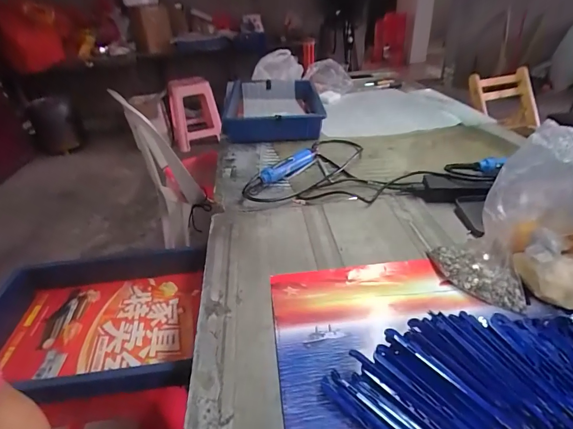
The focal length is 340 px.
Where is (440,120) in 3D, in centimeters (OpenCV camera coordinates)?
(49.9, -30.6, 111.5)

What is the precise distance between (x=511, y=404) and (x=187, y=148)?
2537 millimetres

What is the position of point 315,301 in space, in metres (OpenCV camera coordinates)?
(0.039, 0.120, 0.473)

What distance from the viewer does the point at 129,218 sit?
1940 mm

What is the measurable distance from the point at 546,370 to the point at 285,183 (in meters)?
0.549

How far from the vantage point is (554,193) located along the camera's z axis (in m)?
0.423

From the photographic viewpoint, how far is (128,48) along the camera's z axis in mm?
2488

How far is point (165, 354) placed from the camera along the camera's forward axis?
0.607m

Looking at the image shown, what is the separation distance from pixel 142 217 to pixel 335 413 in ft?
5.894

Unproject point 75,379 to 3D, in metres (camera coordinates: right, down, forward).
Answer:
(-0.307, 0.241, 0.502)

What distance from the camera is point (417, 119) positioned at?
113.9 centimetres

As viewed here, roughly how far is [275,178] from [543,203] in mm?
491

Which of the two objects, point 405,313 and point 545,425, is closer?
point 545,425

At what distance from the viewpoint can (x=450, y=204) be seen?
66.9 cm

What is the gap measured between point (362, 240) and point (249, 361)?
286 mm

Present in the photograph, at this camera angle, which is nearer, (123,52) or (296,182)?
(296,182)

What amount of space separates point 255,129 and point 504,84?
1.818 metres

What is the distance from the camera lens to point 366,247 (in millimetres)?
576

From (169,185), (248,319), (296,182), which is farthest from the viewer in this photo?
(169,185)

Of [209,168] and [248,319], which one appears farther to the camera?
[209,168]

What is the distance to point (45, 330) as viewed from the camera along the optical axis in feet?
2.203

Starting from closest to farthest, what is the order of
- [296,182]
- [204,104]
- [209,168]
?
[296,182] < [209,168] < [204,104]

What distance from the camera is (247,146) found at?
0.943 meters
